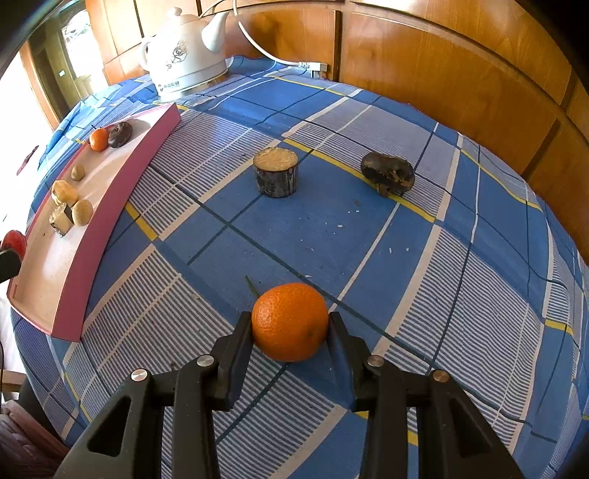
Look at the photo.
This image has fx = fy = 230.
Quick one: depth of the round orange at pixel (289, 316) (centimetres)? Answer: 10.0
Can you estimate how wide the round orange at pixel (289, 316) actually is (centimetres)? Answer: 3.7
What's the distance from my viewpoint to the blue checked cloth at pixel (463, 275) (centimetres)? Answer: 14.1
